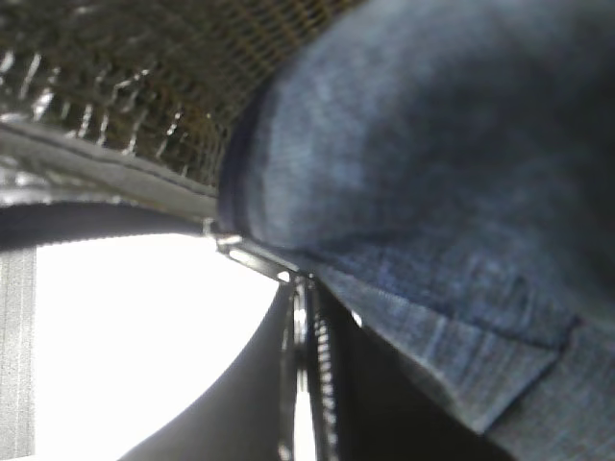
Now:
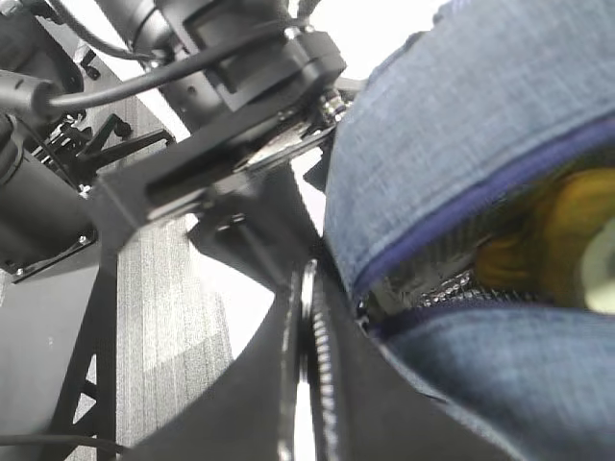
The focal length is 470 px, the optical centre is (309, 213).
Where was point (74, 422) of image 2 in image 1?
out of view
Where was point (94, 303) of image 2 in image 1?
out of view
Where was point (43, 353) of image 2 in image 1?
out of view
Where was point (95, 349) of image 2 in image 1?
out of view
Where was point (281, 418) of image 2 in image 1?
on the gripper
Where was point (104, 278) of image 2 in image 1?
out of view
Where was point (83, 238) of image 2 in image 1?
out of view
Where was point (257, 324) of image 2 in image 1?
[65, 275]
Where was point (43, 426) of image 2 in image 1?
out of view
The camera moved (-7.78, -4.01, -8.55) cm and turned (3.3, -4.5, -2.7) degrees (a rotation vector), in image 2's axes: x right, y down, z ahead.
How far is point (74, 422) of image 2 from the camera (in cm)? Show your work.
Same point in image 1: out of view, so can't triangulate
Depth by eye: about 43.0 cm
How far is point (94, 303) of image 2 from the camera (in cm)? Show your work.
Same point in image 1: out of view, so can't triangulate
Depth by eye: about 43.4 cm
